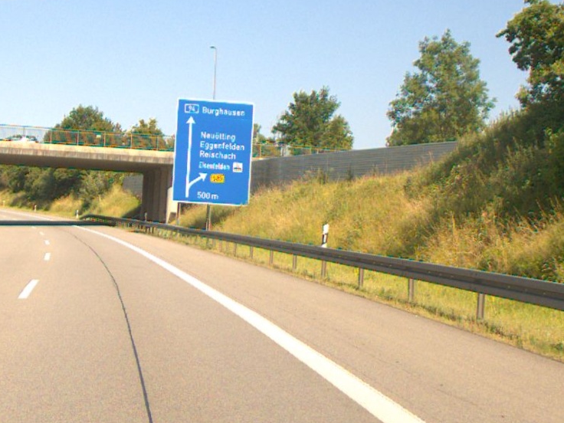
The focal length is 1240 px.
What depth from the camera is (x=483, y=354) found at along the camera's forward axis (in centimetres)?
1375

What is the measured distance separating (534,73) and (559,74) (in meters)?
2.88

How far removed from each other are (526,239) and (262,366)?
15.3 meters

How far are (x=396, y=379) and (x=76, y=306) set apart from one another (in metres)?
9.21

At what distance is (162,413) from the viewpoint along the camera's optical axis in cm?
946

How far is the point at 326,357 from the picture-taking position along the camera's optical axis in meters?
13.3

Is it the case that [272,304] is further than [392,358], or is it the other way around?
[272,304]

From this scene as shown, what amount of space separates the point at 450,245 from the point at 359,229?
10530mm

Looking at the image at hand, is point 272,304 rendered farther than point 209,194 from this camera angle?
No

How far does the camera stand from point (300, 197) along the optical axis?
6270cm

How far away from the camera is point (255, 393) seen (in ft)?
34.6

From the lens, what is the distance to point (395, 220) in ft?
132

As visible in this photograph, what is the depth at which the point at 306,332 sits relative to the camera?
1593 centimetres

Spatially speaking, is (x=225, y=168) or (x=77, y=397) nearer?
(x=77, y=397)

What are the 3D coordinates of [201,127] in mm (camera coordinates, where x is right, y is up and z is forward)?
(-4908, 4876, 75690)

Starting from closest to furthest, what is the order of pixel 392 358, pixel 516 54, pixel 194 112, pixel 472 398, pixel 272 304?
1. pixel 472 398
2. pixel 392 358
3. pixel 272 304
4. pixel 516 54
5. pixel 194 112

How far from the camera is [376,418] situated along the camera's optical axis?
9526 millimetres

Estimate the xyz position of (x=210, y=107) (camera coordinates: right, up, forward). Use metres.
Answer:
(-4.39, 6.05, 75.75)

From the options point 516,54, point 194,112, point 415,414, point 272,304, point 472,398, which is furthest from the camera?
point 194,112

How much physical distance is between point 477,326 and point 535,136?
21.1 meters

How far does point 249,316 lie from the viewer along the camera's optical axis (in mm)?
18111

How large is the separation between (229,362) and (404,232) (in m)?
25.9

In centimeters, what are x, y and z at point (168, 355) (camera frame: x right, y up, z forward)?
(-123, -148, 1331)
